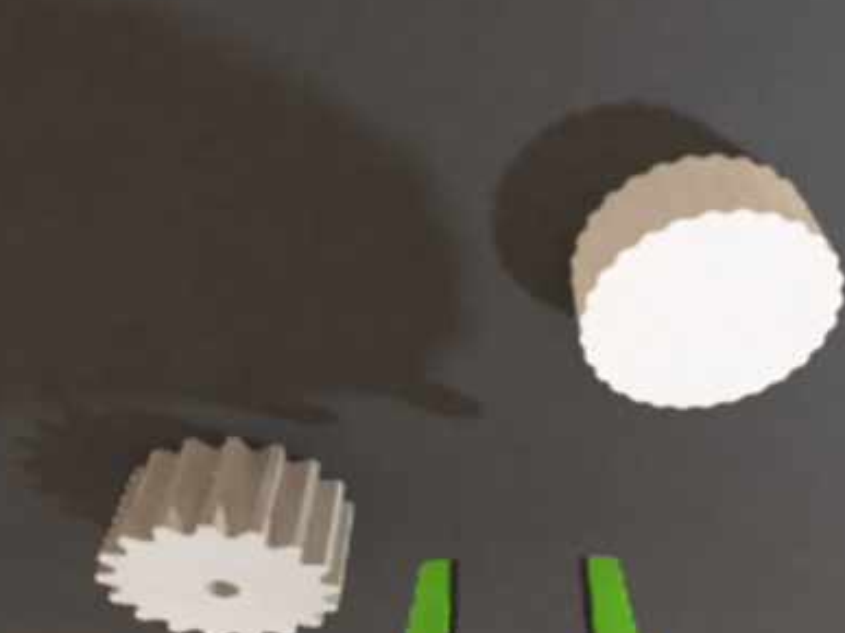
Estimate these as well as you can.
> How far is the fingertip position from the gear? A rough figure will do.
6 centimeters
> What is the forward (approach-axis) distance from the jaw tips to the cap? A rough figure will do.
1 centimeter
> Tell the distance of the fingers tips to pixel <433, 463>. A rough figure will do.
3 centimeters
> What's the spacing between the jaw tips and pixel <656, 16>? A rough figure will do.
10 centimeters
